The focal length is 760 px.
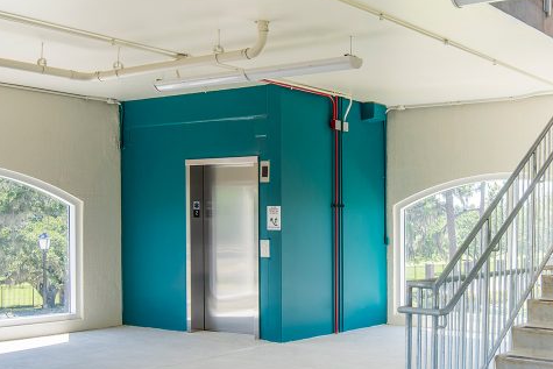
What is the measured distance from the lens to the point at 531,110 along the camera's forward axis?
31.8 ft

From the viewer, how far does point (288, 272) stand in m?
9.28

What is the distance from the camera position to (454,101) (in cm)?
1033

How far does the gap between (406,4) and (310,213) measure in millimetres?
4247

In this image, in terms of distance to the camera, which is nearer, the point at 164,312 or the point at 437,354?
the point at 437,354

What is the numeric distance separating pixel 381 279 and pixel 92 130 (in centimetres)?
447

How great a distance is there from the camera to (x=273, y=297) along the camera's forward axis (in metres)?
9.23

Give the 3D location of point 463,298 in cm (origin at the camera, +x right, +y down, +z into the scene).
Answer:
(119, 72, 469)

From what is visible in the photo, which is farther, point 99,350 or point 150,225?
point 150,225

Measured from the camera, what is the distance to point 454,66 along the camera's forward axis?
8018mm

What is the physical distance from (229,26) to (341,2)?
1.27 m

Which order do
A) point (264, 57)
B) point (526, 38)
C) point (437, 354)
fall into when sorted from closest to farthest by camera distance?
point (437, 354)
point (526, 38)
point (264, 57)

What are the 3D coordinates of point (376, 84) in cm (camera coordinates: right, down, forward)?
(123, -122, 925)

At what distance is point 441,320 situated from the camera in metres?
4.58

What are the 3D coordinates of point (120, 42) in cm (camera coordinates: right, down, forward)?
(-144, -133, 739)

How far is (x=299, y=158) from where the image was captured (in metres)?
9.55

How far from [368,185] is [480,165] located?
1.60 meters

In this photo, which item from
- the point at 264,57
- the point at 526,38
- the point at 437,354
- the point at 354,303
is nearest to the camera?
the point at 437,354

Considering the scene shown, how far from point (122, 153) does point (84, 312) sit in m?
2.24

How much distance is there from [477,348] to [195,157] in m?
5.92

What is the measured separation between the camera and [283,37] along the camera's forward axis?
7.06 meters

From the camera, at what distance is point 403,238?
35.7 feet

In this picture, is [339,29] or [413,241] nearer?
[339,29]
